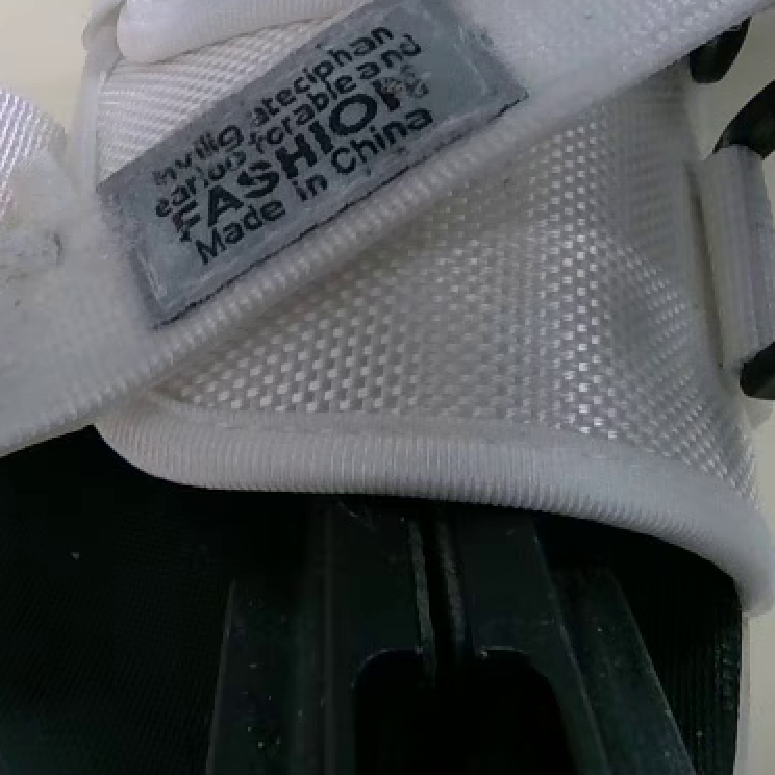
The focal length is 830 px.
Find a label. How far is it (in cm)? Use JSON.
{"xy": [401, 82], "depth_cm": 7.3}
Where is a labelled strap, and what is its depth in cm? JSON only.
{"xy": [746, 286], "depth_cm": 10.1}
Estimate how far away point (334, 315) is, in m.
0.072
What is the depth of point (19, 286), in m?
0.078
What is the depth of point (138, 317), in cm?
7.4
